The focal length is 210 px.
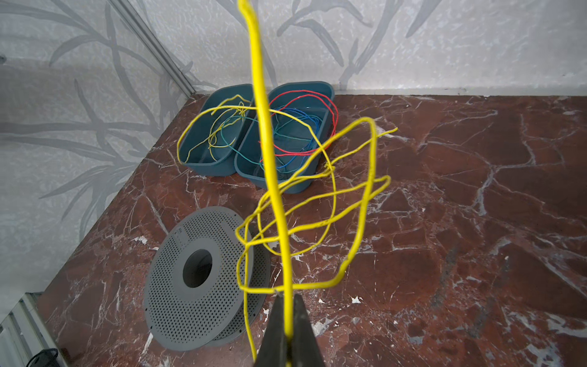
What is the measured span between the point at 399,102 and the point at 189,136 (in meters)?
0.496

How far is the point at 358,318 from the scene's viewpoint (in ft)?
0.931

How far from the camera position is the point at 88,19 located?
548 mm

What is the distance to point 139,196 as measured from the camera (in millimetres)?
580

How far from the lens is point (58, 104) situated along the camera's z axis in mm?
532

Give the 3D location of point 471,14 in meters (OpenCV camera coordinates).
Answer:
(0.301, -0.259, 0.335)

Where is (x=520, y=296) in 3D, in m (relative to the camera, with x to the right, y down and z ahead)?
(0.277, 0.123, 0.243)

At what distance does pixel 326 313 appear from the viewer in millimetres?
299

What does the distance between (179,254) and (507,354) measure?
44.7cm

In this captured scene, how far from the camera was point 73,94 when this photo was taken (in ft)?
1.809

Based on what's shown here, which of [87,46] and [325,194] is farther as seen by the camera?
[87,46]

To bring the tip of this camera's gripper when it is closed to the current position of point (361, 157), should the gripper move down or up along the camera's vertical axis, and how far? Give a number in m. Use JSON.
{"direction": "up", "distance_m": 0.100}

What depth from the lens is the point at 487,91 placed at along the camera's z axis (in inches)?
15.29

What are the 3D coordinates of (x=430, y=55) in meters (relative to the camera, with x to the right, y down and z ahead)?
(0.281, -0.236, 0.401)

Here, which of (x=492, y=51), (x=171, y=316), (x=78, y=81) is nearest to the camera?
(x=171, y=316)

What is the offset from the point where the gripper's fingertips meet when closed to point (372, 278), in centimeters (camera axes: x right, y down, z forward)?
(12.7, 7.7, 20.7)

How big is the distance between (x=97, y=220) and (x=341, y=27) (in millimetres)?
781

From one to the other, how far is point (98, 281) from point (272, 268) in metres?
0.435

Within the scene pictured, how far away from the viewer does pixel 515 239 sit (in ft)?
0.883

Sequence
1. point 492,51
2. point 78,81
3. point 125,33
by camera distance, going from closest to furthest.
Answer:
point 492,51
point 78,81
point 125,33

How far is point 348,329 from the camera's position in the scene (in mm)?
282

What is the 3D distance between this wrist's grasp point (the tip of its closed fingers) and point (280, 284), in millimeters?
266

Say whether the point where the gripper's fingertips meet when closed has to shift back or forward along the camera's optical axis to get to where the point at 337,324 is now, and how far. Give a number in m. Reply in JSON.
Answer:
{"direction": "forward", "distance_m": 0.195}

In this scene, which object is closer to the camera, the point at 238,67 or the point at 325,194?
the point at 325,194

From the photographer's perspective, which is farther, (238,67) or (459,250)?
(238,67)

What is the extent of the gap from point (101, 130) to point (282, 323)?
0.795m

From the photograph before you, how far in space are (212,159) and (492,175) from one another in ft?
1.834
